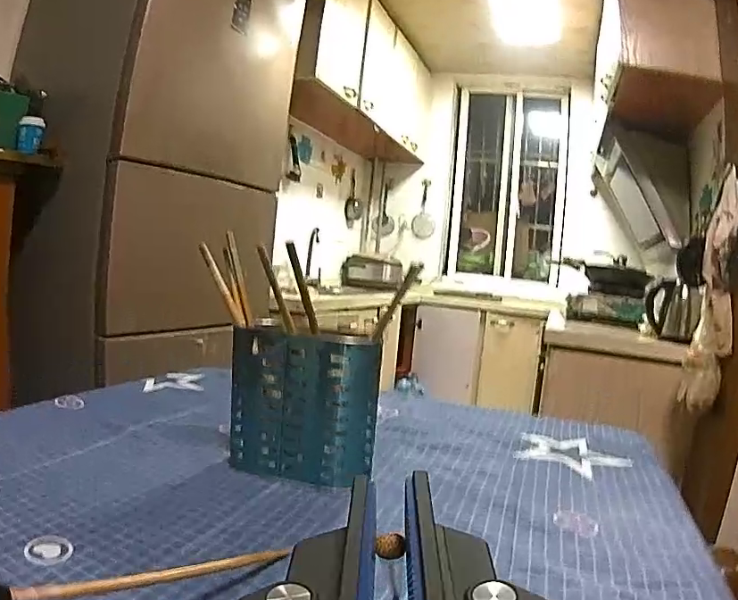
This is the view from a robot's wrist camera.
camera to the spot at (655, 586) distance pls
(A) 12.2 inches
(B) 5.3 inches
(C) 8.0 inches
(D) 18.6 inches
(A)
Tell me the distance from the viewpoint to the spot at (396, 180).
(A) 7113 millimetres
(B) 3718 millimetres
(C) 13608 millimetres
(B)
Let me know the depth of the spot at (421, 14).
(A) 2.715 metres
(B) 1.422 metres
(A)
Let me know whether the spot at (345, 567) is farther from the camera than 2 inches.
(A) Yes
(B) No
(A)
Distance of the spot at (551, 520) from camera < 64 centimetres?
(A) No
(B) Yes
(B)
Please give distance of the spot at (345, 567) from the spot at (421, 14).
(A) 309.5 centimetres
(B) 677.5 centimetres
(A)
